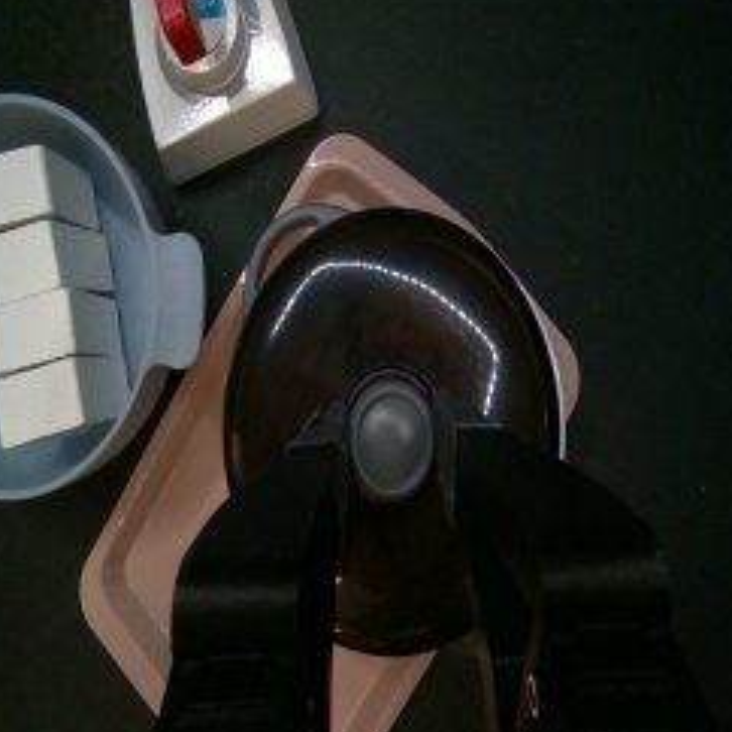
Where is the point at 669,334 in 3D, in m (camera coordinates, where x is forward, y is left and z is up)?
(0.233, -0.150, 0.012)

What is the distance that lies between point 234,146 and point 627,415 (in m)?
0.220

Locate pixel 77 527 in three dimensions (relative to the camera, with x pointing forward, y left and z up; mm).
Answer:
(253, 155, -65)

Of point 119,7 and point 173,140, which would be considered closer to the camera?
point 173,140

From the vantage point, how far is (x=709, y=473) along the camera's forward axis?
23.1cm

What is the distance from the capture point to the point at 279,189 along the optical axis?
0.815ft

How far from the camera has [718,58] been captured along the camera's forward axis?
0.769 ft

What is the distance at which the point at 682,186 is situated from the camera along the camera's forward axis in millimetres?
234

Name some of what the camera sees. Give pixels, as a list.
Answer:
- dark glass lid [391,443]

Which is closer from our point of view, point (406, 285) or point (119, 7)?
point (406, 285)

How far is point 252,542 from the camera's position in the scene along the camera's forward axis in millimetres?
79

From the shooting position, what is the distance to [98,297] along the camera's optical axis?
22.3 centimetres

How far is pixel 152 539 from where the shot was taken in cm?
24.9

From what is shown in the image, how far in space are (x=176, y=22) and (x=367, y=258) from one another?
101 mm

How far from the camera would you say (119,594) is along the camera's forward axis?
24.4 cm

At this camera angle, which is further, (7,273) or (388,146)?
(388,146)

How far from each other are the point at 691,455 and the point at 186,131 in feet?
0.888

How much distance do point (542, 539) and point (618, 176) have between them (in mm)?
211
